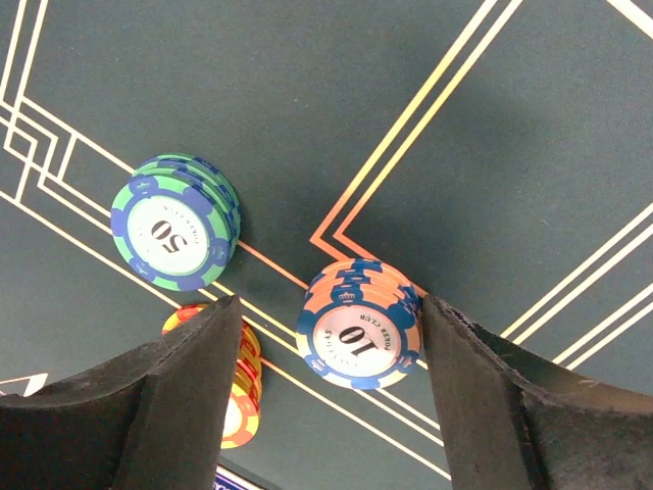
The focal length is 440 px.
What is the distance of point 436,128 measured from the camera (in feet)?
0.408

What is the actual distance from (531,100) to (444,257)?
0.170 ft

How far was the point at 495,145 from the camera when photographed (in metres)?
0.124

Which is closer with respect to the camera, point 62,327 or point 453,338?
point 453,338

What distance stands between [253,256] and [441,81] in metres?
0.082

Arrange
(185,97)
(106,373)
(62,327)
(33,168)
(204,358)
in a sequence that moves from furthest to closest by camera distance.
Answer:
1. (62,327)
2. (33,168)
3. (185,97)
4. (204,358)
5. (106,373)

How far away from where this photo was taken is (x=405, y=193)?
13.4cm

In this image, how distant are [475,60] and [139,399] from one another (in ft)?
0.363

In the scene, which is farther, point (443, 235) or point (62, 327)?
point (62, 327)

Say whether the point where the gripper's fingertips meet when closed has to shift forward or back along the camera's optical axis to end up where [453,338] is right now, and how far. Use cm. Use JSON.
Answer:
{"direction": "back", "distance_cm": 3.5}

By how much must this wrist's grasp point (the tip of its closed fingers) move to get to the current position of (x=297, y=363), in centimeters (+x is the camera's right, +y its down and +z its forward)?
(-1.2, 1.8, 2.3)

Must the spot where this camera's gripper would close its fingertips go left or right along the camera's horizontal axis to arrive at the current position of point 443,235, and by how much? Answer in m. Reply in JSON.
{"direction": "right", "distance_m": 0.036}

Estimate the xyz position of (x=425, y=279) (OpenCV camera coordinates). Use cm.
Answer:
(3.3, 1.1, 14.6)

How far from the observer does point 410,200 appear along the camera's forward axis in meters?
0.135

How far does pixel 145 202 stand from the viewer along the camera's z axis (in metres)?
0.136

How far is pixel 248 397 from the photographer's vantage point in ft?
0.515

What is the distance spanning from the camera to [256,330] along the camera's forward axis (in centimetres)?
16.8

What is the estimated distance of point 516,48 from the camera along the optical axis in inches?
4.42

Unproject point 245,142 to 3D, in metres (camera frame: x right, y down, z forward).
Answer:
(-0.025, -0.031, 0.137)

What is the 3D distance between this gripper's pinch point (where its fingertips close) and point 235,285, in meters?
0.038

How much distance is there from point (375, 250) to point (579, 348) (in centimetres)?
7.6

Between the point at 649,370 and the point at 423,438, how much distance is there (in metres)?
0.084

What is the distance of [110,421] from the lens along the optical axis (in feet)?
0.217

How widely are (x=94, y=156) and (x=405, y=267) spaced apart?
0.110 metres

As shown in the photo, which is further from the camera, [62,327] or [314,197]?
[62,327]

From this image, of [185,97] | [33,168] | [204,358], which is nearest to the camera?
[204,358]

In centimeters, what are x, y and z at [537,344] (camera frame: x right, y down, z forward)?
(7.2, 3.4, 14.9)
